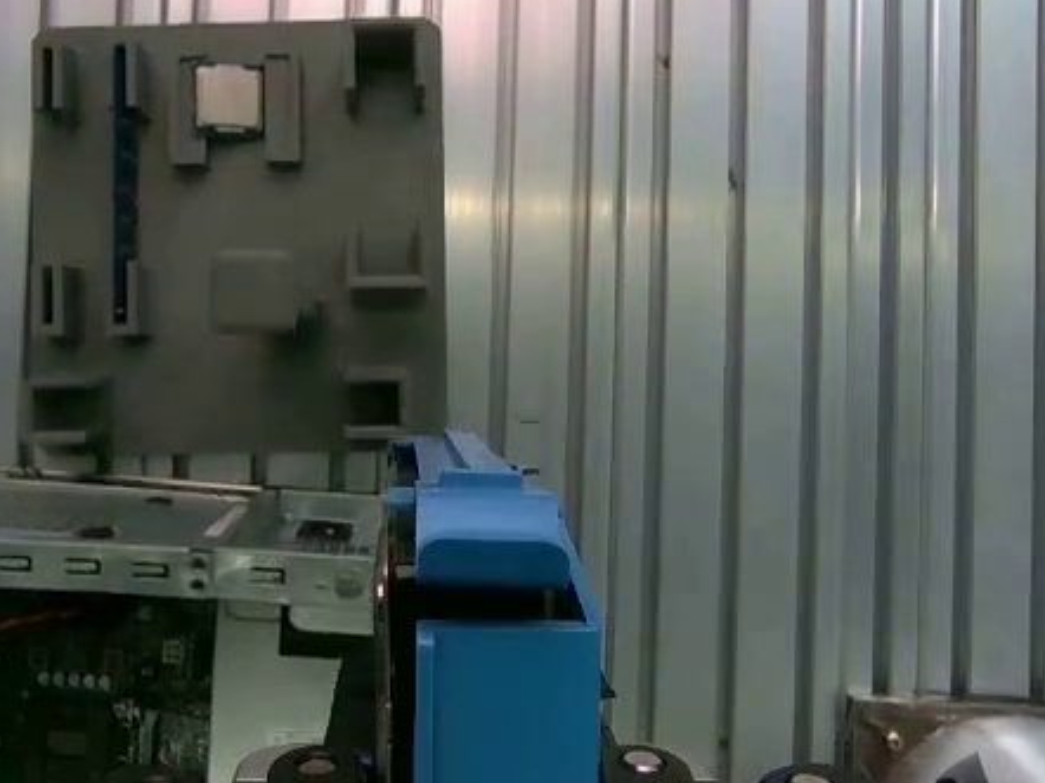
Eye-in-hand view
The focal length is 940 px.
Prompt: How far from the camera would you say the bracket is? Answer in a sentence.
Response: The picture puts the bracket at a depth of 0.109 m.

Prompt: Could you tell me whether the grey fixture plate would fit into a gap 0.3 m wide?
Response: Yes

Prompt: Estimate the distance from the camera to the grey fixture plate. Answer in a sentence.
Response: The grey fixture plate is at a depth of 0.472 m.

